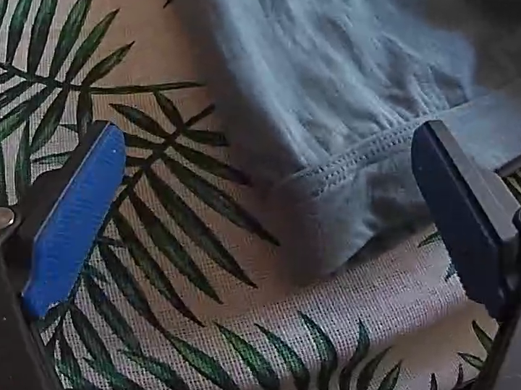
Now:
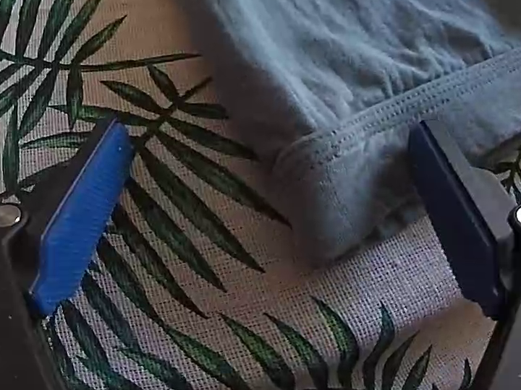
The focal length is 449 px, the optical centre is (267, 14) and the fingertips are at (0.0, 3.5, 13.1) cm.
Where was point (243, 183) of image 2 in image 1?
[239, 207]
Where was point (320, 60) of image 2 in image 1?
[316, 96]
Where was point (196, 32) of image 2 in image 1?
[200, 62]
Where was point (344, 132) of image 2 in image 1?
[333, 168]
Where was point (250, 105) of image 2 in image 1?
[248, 136]
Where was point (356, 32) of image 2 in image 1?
[350, 71]
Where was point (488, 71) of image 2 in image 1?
[470, 112]
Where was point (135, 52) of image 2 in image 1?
[143, 78]
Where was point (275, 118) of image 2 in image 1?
[271, 149]
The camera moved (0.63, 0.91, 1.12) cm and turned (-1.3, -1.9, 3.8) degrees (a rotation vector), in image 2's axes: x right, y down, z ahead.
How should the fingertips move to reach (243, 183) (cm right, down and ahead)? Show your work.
Same point in image 1: (239, 207)
Lens distortion: large, but it mostly cancels out here
With the camera's turn undone = (239, 207) rotated by (1.3, 1.9, -3.8) degrees = (266, 196)
Shift in x = 266 − 243 = 23 px
Pixels from centre = 266 − 267 = -1 px
Depth = (focal length × move right − pixels from centre × move ahead) / shift = (449 × 0.63 − (-1) × 1.12) / 23 = (282.87 − (-1.12)) / 23 = 283.99 / 23 = 12.3 cm
Right of the camera ≈ -0.7 cm
Down from the camera ≈ 4.9 cm
From the fingertips = (right, down, depth) − fingertips = (-0.7, 4.9, 12.3) − (0.0, 3.5, 13.1) = (-0.7, 1.4, -0.8) cm
Would the fingertips close on that exact spot? maybe
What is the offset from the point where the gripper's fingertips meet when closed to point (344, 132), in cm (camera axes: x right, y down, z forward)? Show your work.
Same point in image 1: (333, 168)
Lens distortion: too large to triangulate
Estimated depth ≈ 11.2 cm
Right of the camera ≈ 2.0 cm
Down from the camera ≈ 3.1 cm
From the fingertips = (right, down, depth) − fingertips = (2.0, 3.1, 11.2) − (0.0, 3.5, 13.1) = (2.0, -0.4, -1.9) cm
Would the fingertips close on that exact spot? yes
